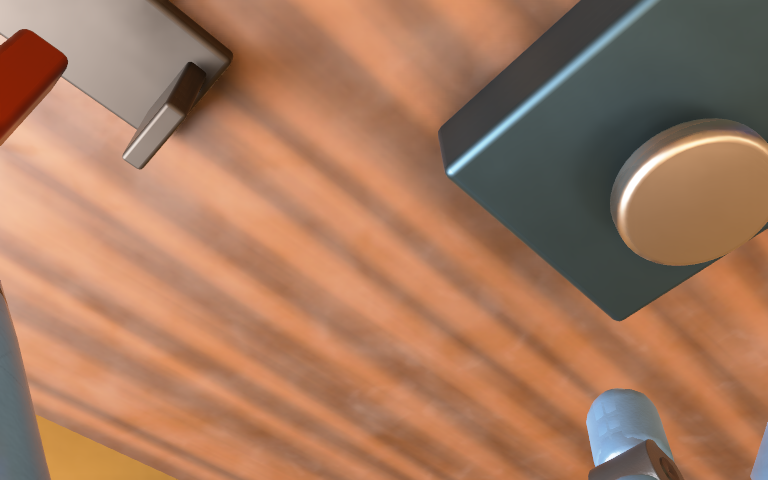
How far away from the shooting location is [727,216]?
0.895 ft

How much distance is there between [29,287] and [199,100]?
0.173 meters

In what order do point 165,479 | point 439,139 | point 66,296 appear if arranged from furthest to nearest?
point 165,479, point 66,296, point 439,139

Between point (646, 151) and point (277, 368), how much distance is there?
0.274 metres

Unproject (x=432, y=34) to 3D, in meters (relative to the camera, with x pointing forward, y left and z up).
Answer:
(0.306, -0.022, 0.094)

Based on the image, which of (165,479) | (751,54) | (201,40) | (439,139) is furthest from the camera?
(165,479)

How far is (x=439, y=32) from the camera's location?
0.306 m

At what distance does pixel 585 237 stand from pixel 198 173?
19.9 cm

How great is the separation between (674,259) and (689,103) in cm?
6.6

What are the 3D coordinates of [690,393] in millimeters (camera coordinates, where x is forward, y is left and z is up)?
(462, -212, -106)

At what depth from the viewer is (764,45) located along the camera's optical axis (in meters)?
0.266

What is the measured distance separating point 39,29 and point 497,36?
0.666ft

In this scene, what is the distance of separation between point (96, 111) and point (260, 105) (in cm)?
8.0

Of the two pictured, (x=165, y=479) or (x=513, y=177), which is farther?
(x=165, y=479)

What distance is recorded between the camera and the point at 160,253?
1.245ft

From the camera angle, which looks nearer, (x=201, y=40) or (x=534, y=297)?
(x=201, y=40)

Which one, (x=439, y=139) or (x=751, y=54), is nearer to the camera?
(x=751, y=54)

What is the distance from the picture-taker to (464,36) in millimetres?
307

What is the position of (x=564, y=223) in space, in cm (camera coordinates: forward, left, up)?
(31.7, -8.6, 0.8)

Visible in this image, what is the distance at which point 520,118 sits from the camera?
283mm

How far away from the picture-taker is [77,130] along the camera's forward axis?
0.332 m

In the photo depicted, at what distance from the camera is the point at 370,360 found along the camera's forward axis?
43.5cm

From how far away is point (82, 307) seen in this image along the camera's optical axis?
0.403m
